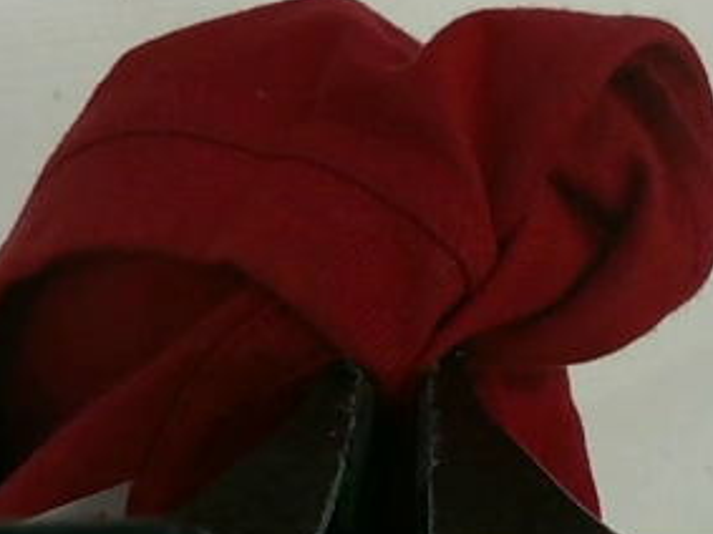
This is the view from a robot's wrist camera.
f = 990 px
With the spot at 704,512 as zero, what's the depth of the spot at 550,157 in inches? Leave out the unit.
-11.3
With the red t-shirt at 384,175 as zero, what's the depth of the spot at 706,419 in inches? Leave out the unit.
11.6
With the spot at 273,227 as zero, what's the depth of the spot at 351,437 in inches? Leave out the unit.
-0.9
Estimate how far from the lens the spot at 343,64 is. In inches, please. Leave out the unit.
5.4
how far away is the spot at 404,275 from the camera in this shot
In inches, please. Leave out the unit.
4.8
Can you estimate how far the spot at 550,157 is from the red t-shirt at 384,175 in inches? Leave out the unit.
0.8
